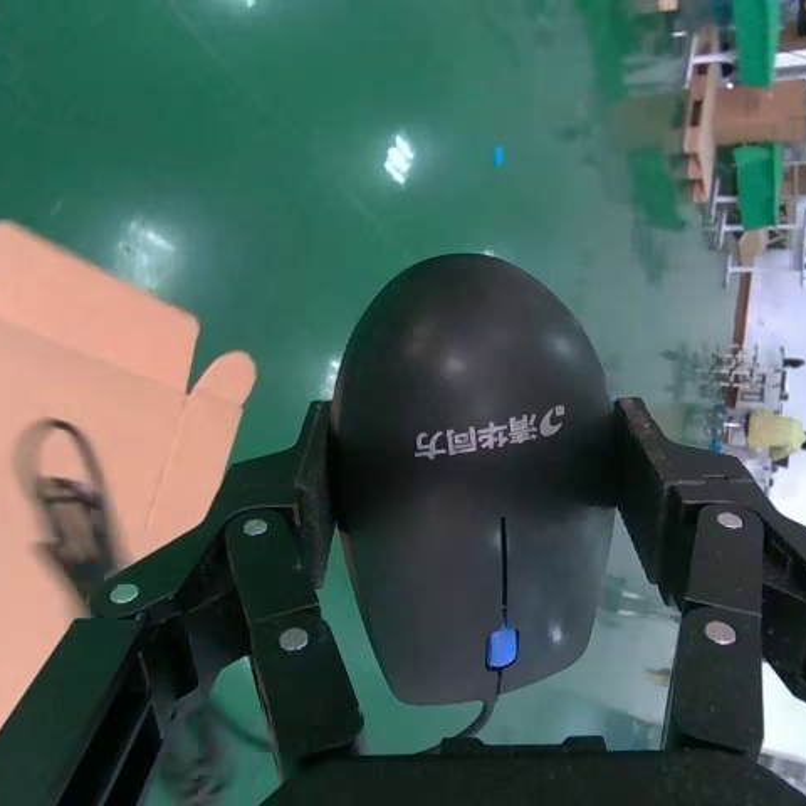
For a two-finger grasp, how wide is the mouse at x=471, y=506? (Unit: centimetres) 5.6 cm
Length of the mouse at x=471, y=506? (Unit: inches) 3.6 in
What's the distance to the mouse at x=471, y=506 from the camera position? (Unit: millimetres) 134 mm
